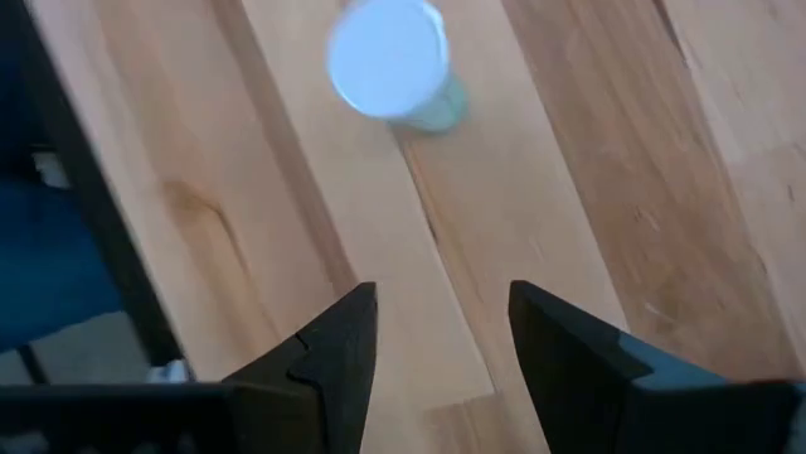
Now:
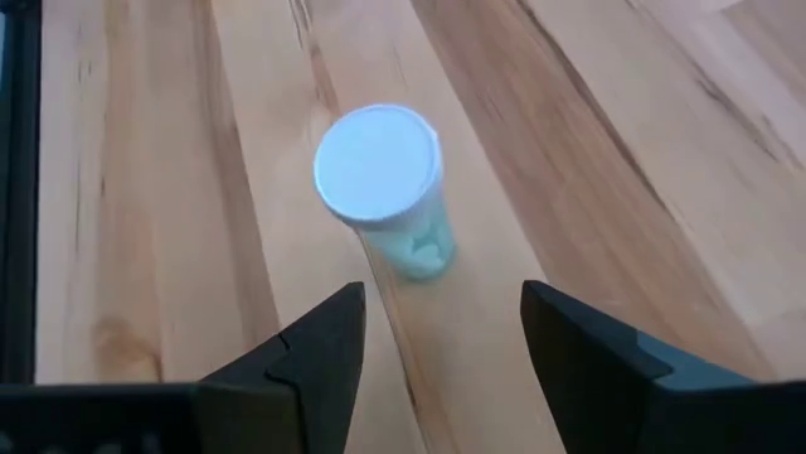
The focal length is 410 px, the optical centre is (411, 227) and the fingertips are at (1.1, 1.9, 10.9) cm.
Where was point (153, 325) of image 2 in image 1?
[207, 182]
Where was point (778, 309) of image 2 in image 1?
[764, 144]
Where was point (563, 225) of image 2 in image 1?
[571, 76]
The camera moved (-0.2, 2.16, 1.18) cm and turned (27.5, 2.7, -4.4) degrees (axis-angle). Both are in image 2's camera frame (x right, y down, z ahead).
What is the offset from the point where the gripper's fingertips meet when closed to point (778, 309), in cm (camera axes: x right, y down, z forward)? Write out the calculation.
Match in image 1: (764, 144)
Lens distortion: small
Corrected for the turn = (764, 144) rotated by (-27.5, -2.7, 4.4) degrees = (741, 371)
Shift in y = 371 - 309 = 62 px
Pixels from centre = 371 - 227 = 144 px
Depth = (focal length · move down - pixels from centre · move ahead) / shift = (410 · 2.16 - 144 · 1.18) / 62 = (885.6 - 169.92) / 62 = 715.68 / 62 = 11.5 cm
Right of the camera ≈ 10.5 cm
Down from the camera ≈ 2.3 cm
Offset = (right, down, depth) - fingertips = (10.5, 2.3, 11.5) - (1.1, 1.9, 10.9) = (9.4, 0.4, 0.6) cm
Would closing now pinch that exact spot? no
